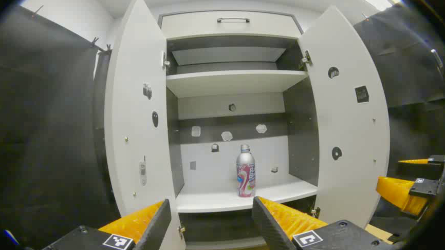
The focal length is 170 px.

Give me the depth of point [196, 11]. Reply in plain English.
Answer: Approximately 45.9 centimetres.
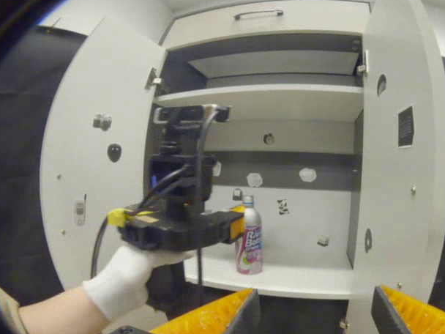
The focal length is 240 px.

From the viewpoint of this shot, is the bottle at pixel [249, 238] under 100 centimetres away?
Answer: Yes
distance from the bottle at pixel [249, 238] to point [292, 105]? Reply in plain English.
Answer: 36.5 centimetres or so.
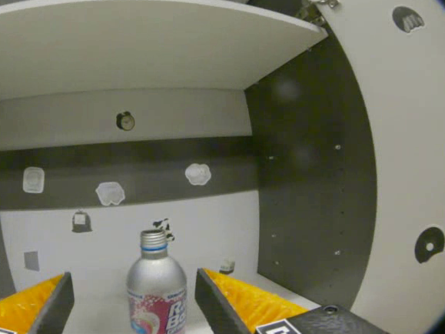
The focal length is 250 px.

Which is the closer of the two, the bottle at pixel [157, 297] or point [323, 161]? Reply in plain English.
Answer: That's the bottle at pixel [157, 297].
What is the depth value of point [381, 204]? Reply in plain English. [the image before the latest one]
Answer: That's 23.7 centimetres.
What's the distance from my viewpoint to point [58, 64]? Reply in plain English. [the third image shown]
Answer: It's roughly 24.5 centimetres from the lens.
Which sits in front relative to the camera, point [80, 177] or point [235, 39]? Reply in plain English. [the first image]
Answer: Point [235, 39], I think.
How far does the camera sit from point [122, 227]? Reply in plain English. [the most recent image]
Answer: 37.3 centimetres or so.
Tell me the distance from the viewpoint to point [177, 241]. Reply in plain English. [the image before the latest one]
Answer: 20.8 centimetres or so.
